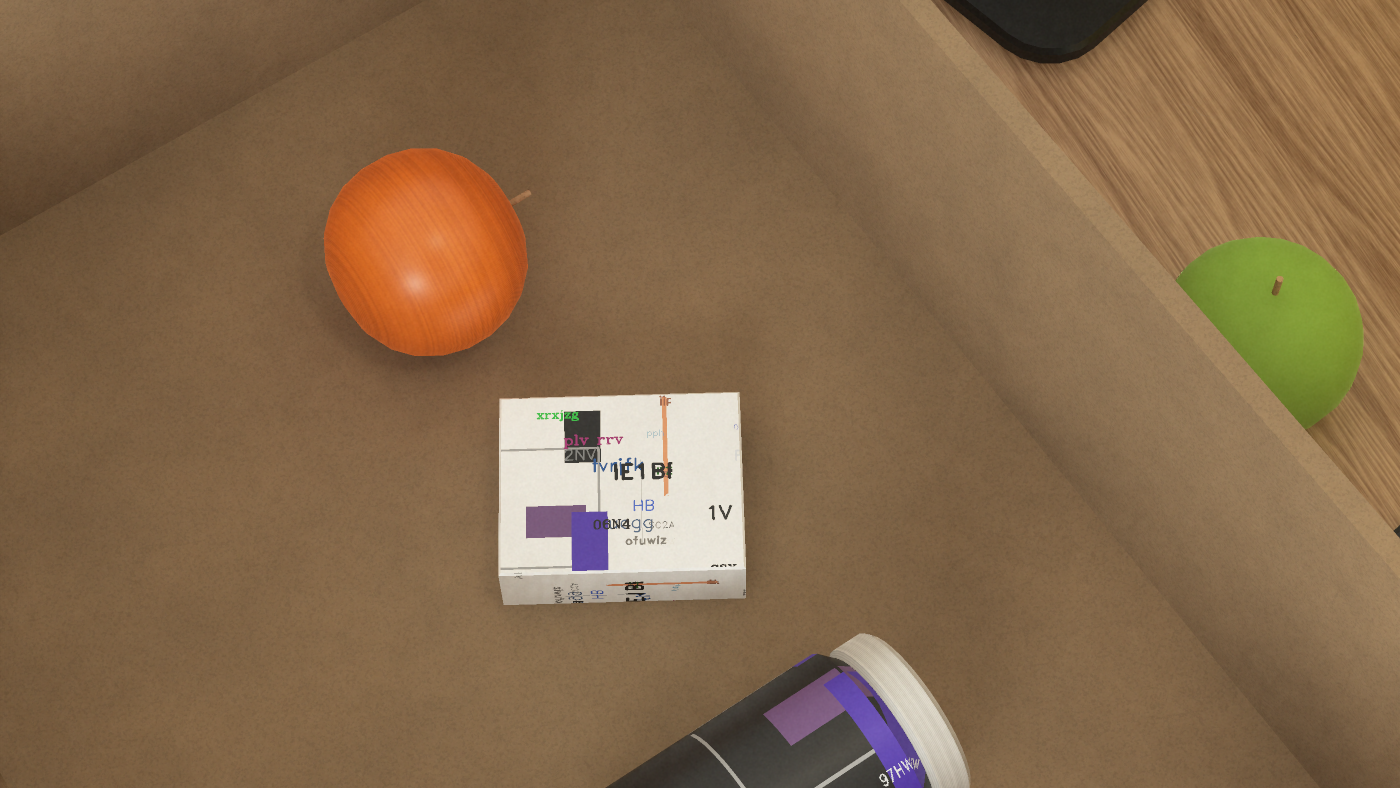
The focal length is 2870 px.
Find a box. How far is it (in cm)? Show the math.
Location: (621, 498)
Edge pixels: (499, 501), (742, 495)
Size in the image = √((742 − 499)² + (501 − 495)²) = 243 px
True size ≈ 8.8 cm
Distance = focal length × true size ÷ size in the image = 2870 × 8.8 ÷ 243 = 103.9 cm
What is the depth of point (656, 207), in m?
1.126
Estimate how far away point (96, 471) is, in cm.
107.6
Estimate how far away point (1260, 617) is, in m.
0.980
